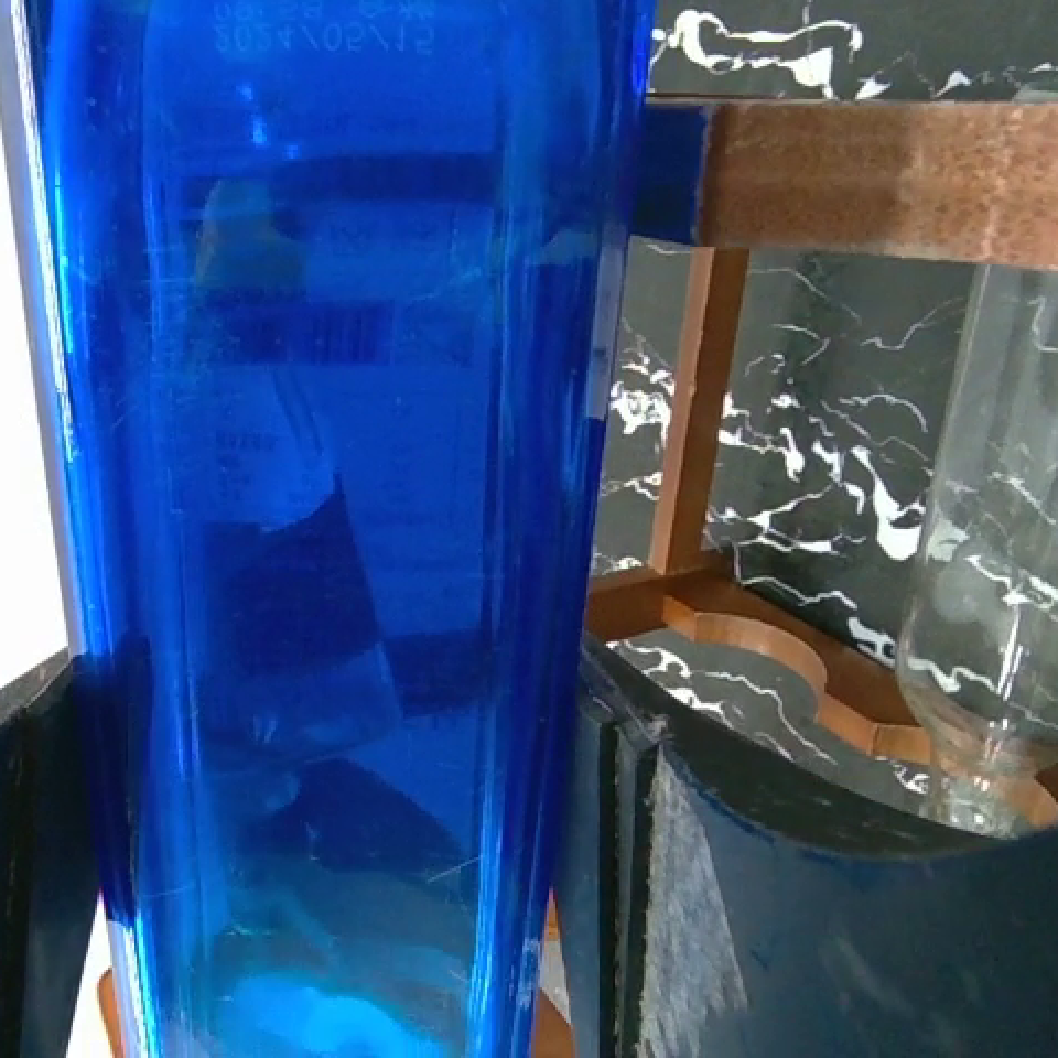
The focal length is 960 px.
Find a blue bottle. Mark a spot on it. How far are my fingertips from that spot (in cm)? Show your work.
Where the fingertips would meet: at (341, 652), depth ≈ 14.9 cm
Blue bottle: at (322, 175), depth ≈ 9.0 cm
Ahead = object depth − fingertip depth = 9.0 − 14.9 = -5.9 cm
Right of the fingertips ≈ 0.1 cm
Down from the fingertips ≈ -5.2 cm
Total distance = √(ahead² + right² + down²) = √((-5.9)² + 0.1² + (-5.2)²) = 7.9 cm
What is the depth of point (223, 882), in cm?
11.4
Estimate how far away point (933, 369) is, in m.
0.355
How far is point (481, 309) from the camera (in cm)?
9.5
